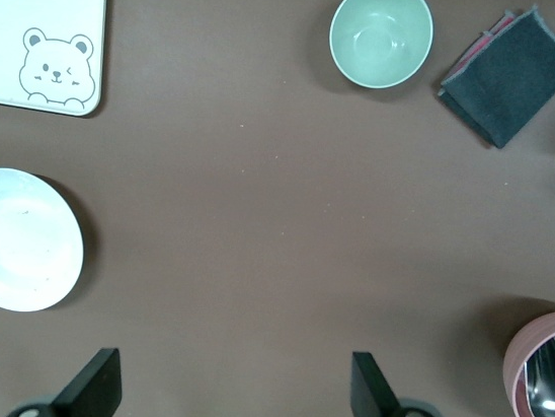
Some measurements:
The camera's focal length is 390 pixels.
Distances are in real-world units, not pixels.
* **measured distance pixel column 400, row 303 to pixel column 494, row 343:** 0.15m.
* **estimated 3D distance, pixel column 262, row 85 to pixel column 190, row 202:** 0.20m.
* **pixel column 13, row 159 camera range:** 0.58m.
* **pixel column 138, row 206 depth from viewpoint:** 0.58m.
